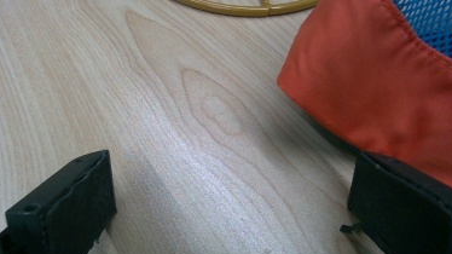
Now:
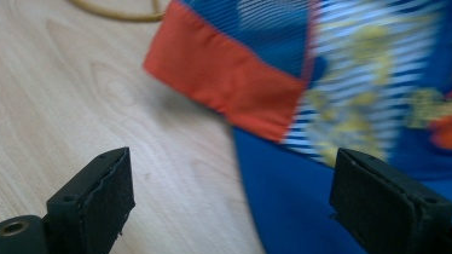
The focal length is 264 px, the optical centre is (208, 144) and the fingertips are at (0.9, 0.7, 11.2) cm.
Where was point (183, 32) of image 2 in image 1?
[366, 32]
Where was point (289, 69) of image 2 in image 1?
out of view
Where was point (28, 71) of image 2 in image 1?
[101, 75]
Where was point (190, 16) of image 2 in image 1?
[383, 8]
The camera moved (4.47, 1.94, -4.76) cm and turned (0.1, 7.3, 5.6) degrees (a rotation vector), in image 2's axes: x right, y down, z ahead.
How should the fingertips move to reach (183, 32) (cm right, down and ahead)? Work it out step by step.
Same point in image 1: (366, 32)
Lens distortion: small
Corrected for the turn = (366, 32) rotated by (-0.1, -7.3, -5.6) degrees = (313, 27)
Shift in x = 313 - 183 = 130 px
Pixels from centre = 313 - 208 = 105 px
Depth = (focal length * move right - pixels from centre * move ahead) / shift = (264 * 4.47 - 105 * (-4.76)) / 130 = (1180.08 - (-499.8)) / 130 = 1679.88 / 130 = 12.9 cm
Right of the camera = (x - centre x) * depth / focal length = (183 - 208) * 12.9 / 264 = -1.2 cm
Down from the camera = (y - centre y) * depth / focal length = (32 - 144) * 12.9 / 264 = -5.5 cm
From the fingertips = (right, down, depth) - fingertips = (-1.2, -5.5, 12.9) - (0.9, 0.7, 11.2) = (-2.1, -6.2, 1.7) cm
Between the fingers? no
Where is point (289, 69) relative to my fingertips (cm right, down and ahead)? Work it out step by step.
Same point in image 1: out of view, so can't triangulate
Depth ~ 12.0 cm
Right of the camera = (x - centre x) * depth / focal length = (289 - 208) * 12.0 / 264 = 3.7 cm
Down from the camera = (y - centre y) * depth / focal length = (69 - 144) * 12.0 / 264 = -3.4 cm
From the fingertips = (right, down, depth) - fingertips = (3.7, -3.4, 12.0) - (0.9, 0.7, 11.2) = (2.8, -4.1, 0.8) cm
Between the fingers? no
